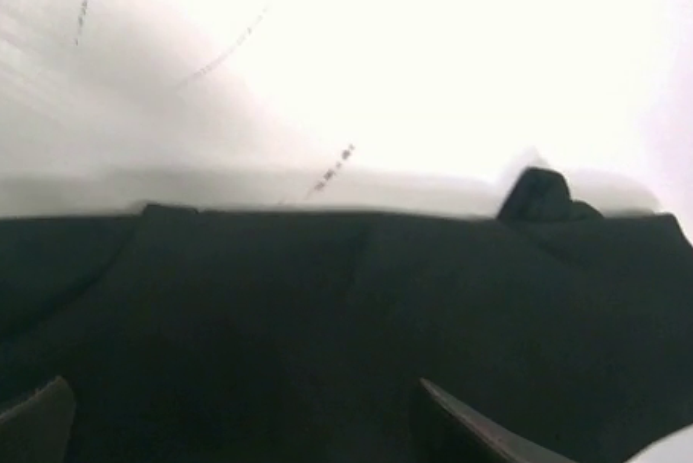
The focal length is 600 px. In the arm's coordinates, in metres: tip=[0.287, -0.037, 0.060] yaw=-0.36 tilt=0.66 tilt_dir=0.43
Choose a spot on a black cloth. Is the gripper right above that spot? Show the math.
Black cloth: at (241, 353)
Spot straight below the gripper: (173, 321)
Gap right in the picture: about 0.023 m
Gap up in the picture: about -0.017 m
Picture right, in the arm's axes = (cos(yaw), sin(yaw)) = (cos(-0.36), sin(-0.36)) = (0.936, -0.352)
Picture up, in the arm's axes = (-sin(yaw), cos(yaw)) = (0.352, 0.936)
Move = gap right * picture right + gap up * picture up = 0.023 * (0.936, -0.352) + (-0.017) * (0.352, 0.936) = (0.016, -0.024) m
New position = tip + move = (0.287, -0.037) + (0.016, -0.024) = (0.303, -0.061) m
Length of the move = sqrt(0.016^2 + (-0.024)^2) = 0.029 m
Lined up (within 0.02 m)? 0.029 >= 0.02, so no
